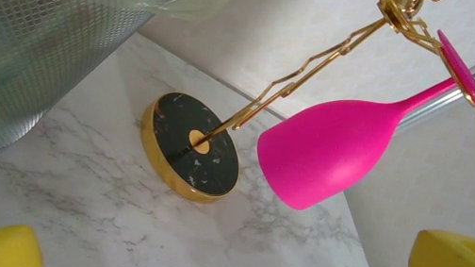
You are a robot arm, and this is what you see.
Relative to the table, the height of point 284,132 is 172 mm.
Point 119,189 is 0 mm above the table.
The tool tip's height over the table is 236 mm.
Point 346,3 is 235 mm above the table.
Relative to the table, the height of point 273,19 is 141 mm.
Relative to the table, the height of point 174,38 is 17 mm.
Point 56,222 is 0 mm above the table.
